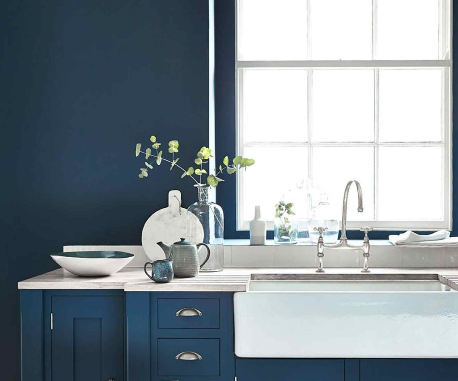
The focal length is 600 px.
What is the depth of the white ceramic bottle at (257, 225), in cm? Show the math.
Edge pixels: (257, 205), (257, 245)
Actual size ≈ 22.0 cm
Apparent size = 245 − 205 = 40 px
Distance = focal length × actual size ÷ apparent size = 600 × 22.0 ÷ 40 = 330.0 cm
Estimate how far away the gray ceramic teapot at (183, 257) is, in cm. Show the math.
Edge pixels: (157, 244), (207, 245)
Actual size ≈ 23.4 cm
Apparent size = √((207 − 157)² + (245 − 244)²) = 50 px
Distance = focal length × actual size ÷ apparent size = 600 × 23.4 ÷ 50 = 280.8 cm
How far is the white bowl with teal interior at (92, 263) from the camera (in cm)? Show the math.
Edge pixels: (51, 257), (134, 255)
Actual size ≈ 39.0 cm
Apparent size = √((134 − 51)² + (257 − 255)²) = 83 px
Distance = focal length × actual size ÷ apparent size = 600 × 39.0 ÷ 83 = 281.9 cm
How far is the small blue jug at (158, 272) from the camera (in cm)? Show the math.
Edge pixels: (143, 270), (173, 271)
Actual size ≈ 13.3 cm
Apparent size = √((173 − 143)² + (271 − 270)²) = 30 px
Distance = focal length × actual size ÷ apparent size = 600 × 13.3 ÷ 30 = 266.0 cm
